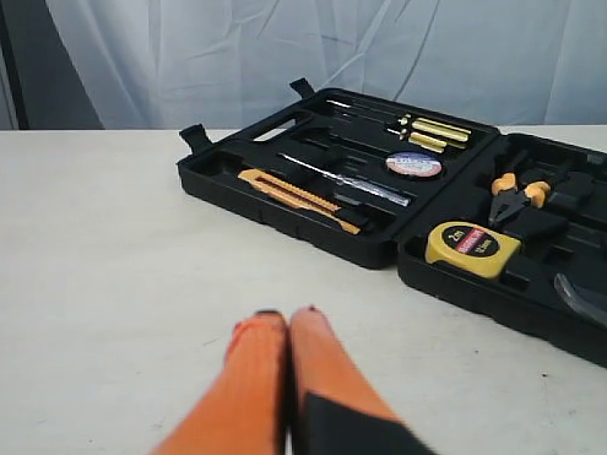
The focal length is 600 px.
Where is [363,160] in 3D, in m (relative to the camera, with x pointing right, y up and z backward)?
(0.058, 0.065, -0.580)

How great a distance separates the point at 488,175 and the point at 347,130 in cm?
15.2

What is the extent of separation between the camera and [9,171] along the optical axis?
577mm

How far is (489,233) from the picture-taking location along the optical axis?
46.2 cm

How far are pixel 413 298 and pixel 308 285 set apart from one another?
0.077m

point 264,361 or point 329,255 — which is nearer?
point 264,361

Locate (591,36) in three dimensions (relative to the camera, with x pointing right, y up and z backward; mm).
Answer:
(347, 232, -739)

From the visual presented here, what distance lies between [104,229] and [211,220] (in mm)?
89

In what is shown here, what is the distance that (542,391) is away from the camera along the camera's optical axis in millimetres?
377

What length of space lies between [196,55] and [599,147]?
0.468 meters

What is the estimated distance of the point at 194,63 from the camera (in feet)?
2.363

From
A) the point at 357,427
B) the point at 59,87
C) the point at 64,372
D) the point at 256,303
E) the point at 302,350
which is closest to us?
the point at 357,427

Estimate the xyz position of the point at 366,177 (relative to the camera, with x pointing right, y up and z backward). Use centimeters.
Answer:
(5.7, 4.6, -54.6)

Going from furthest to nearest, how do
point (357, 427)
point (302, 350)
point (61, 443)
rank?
point (61, 443) → point (302, 350) → point (357, 427)

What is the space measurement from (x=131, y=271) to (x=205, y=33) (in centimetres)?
36.0

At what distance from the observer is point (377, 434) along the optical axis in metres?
0.076

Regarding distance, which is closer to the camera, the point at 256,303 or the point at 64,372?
the point at 64,372

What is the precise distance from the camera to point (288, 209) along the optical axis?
0.495 m

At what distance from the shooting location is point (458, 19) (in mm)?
718

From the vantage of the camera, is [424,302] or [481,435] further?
[424,302]

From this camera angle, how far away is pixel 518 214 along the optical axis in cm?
50.8

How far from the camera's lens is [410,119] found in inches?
25.70

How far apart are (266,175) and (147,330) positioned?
0.623 ft
